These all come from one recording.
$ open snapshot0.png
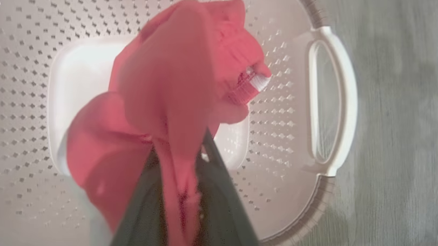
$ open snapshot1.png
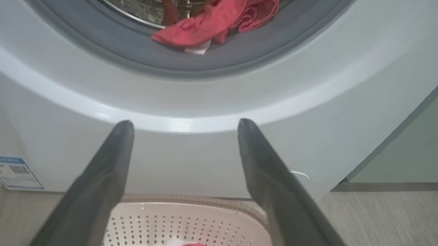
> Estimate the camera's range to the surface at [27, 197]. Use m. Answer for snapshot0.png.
0.247 m.
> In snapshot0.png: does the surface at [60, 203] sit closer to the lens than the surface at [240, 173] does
Yes.
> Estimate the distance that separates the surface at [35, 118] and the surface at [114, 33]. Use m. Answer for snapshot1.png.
0.163 m.
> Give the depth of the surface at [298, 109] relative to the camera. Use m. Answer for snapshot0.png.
0.248 m.
